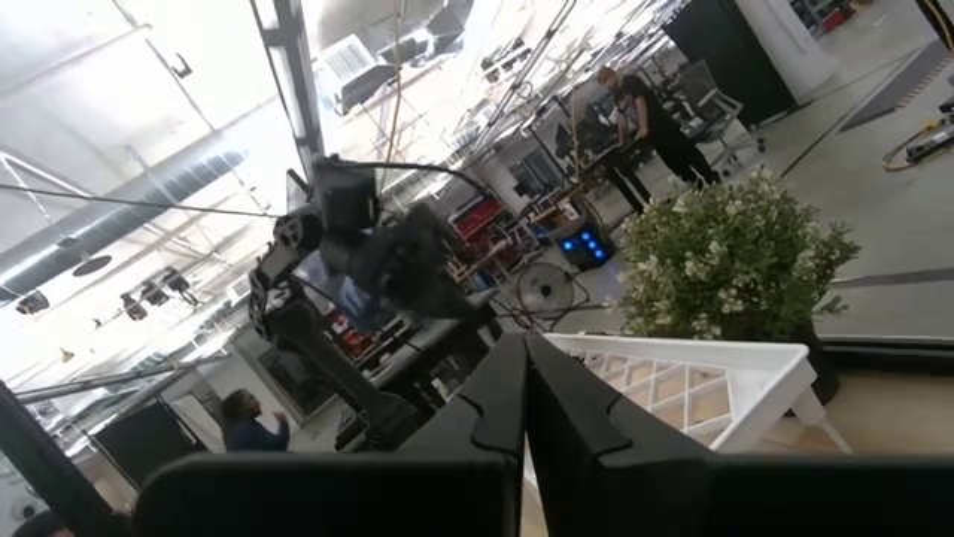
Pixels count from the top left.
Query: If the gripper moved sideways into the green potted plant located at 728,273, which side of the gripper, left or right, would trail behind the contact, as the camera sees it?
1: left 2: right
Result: 1
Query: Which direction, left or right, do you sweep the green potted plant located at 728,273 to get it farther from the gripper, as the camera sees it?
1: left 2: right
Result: 2
